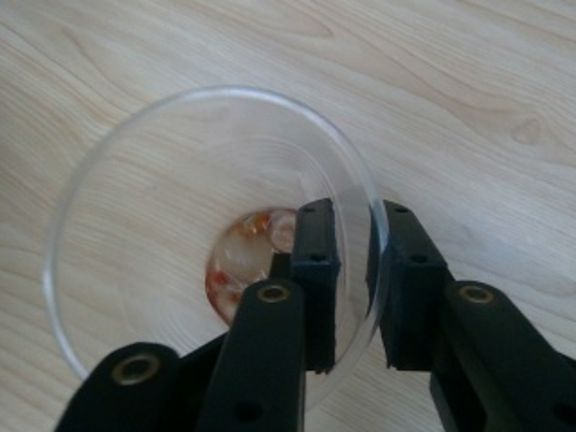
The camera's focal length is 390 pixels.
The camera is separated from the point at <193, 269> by 174 mm.
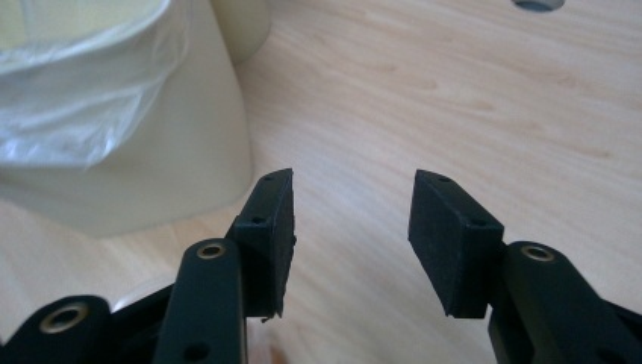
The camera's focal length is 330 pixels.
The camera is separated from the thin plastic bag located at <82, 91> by 148 mm.
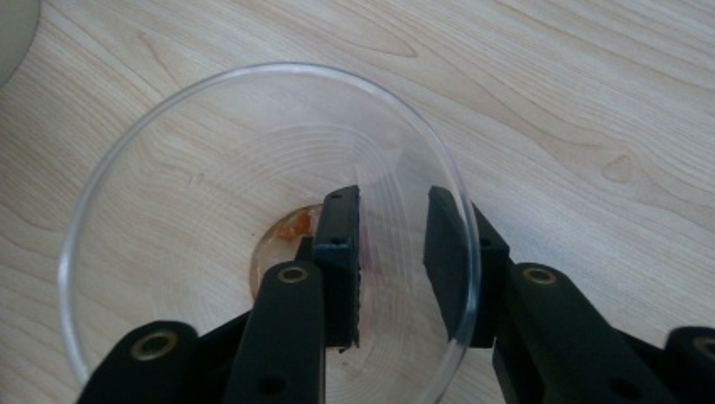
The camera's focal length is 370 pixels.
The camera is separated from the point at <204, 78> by 172 mm.
